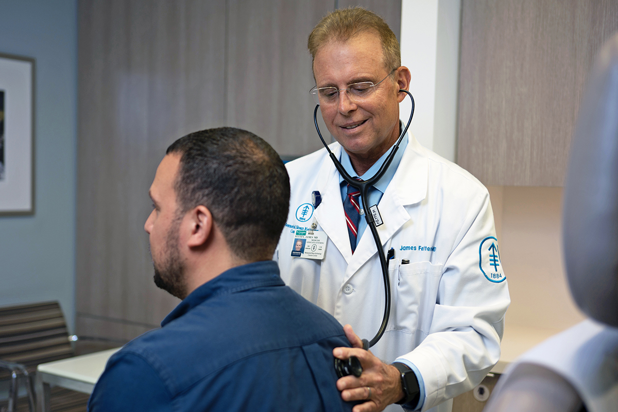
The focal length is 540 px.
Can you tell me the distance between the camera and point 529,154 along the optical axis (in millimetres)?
1825

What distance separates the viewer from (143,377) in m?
0.69

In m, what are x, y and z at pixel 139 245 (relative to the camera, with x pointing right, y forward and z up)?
(-0.98, 3.15, -0.23)

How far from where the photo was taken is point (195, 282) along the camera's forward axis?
34.9 inches

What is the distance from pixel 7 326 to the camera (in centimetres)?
276

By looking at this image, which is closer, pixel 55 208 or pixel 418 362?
pixel 418 362

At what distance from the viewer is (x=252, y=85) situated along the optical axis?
2.75 metres

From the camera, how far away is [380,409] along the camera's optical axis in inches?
35.2

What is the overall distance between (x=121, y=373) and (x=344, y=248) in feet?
2.32

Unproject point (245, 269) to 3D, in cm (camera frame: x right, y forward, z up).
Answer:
(-10, 83, -10)

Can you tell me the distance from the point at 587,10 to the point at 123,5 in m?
2.52

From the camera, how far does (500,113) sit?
185 centimetres

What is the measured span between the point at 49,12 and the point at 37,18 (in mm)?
89

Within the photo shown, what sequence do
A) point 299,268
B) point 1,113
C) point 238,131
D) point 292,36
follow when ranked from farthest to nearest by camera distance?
point 1,113
point 292,36
point 299,268
point 238,131

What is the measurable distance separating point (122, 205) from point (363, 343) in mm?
2584

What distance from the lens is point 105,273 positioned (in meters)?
3.31

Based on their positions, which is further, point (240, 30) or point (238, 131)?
point (240, 30)

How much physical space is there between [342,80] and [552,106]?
90 centimetres

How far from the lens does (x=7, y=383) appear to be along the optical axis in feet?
8.49

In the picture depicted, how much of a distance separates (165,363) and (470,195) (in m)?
0.86

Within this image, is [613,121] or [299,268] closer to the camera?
[613,121]

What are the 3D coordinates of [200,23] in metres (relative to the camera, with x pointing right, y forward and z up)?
(-0.58, 2.90, 0.97)

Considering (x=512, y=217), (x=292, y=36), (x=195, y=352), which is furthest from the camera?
(x=292, y=36)
